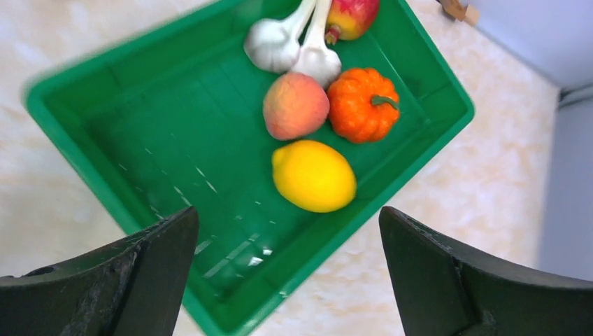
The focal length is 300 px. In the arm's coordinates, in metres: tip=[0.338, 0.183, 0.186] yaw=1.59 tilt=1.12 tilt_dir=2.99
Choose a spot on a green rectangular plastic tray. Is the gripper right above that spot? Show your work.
Green rectangular plastic tray: at (147, 113)
Where the gripper would land: (235, 224)
Error right in the image ≈ -0.090 m
Error up in the image ≈ 0.104 m
Image right, in the arm's axes = (cos(yaw), sin(yaw)) = (cos(1.59), sin(1.59)) = (-0.019, 1.000)
Image up, in the arm's axes = (-sin(yaw), cos(yaw)) = (-1.000, -0.019)
Move = error right × image right + error up × image up = -0.090 × (-0.019, 1.000) + 0.104 × (-1.000, -0.019) = (-0.102, -0.092) m
New position = tip + move = (0.338, 0.183) + (-0.102, -0.092) = (0.236, 0.091) m
Length of the move = √((-0.102)² + (-0.092)²) = 0.137 m
Lined up (within 0.02 m)? 0.137 ≥ 0.02, so no
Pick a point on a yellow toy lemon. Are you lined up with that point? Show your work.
Yellow toy lemon: at (312, 169)
Where the gripper would land: (235, 224)
Error right in the image ≈ 0.059 m
Error up in the image ≈ 0.048 m
Image right, in the arm's axes = (cos(yaw), sin(yaw)) = (cos(1.59), sin(1.59)) = (-0.019, 1.000)
Image up, in the arm's axes = (-sin(yaw), cos(yaw)) = (-1.000, -0.019)
Move = error right × image right + error up × image up = 0.059 × (-0.019, 1.000) + 0.048 × (-1.000, -0.019) = (-0.049, 0.058) m
New position = tip + move = (0.338, 0.183) + (-0.049, 0.058) = (0.289, 0.241) m
Length of the move = √((-0.049)² + 0.058²) = 0.076 m
Lined up (within 0.02 m)? 0.076 ≥ 0.02, so no
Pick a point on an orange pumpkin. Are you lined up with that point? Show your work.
Orange pumpkin: at (363, 96)
Where the gripper would land: (235, 224)
Error right in the image ≈ 0.116 m
Error up in the image ≈ 0.130 m
Image right, in the arm's axes = (cos(yaw), sin(yaw)) = (cos(1.59), sin(1.59)) = (-0.019, 1.000)
Image up, in the arm's axes = (-sin(yaw), cos(yaw)) = (-1.000, -0.019)
Move = error right × image right + error up × image up = 0.116 × (-0.019, 1.000) + 0.130 × (-1.000, -0.019) = (-0.132, 0.114) m
New position = tip + move = (0.338, 0.183) + (-0.132, 0.114) = (0.206, 0.297) m
Length of the move = √((-0.132)² + 0.114²) = 0.174 m
Lined up (within 0.02 m)? 0.174 ≥ 0.02, so no
